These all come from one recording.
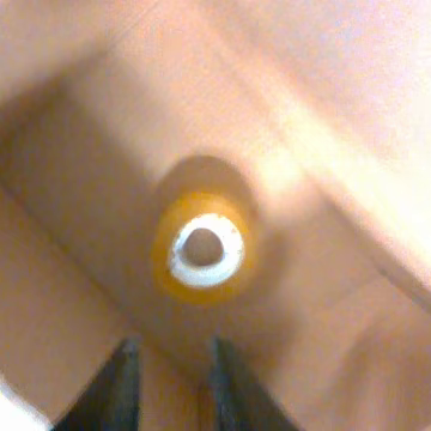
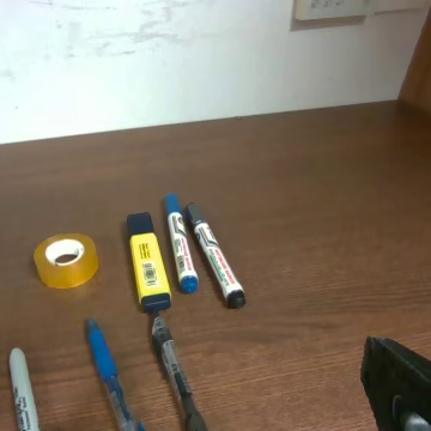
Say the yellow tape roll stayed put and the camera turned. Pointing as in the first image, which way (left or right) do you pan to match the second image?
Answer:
right
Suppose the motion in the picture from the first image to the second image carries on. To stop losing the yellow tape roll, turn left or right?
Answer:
left
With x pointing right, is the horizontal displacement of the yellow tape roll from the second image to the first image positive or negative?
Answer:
positive
